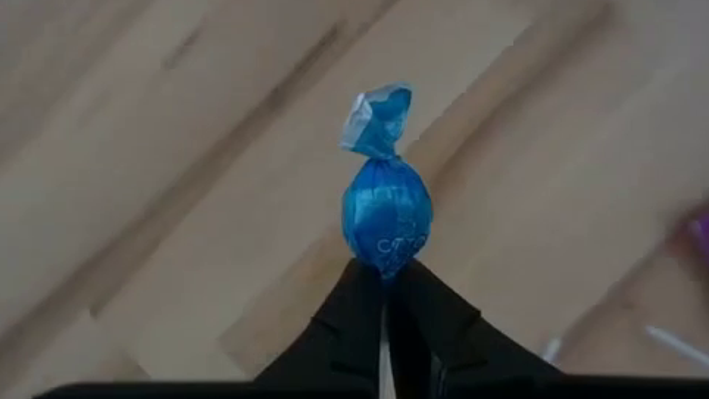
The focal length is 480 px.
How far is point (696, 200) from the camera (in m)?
0.18
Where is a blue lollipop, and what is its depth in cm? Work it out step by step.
Location: (384, 212)
Opposite edges: (384, 87), (388, 280)
Apparent span = √((388 - 384)² + (280 - 87)²) = 193 px
Actual span ≈ 3.8 cm
Distance from the camera = focal length · actual span / apparent span = 480 · 3.8 / 193 = 9.5 cm
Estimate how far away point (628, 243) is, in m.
0.18
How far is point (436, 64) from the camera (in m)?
0.18
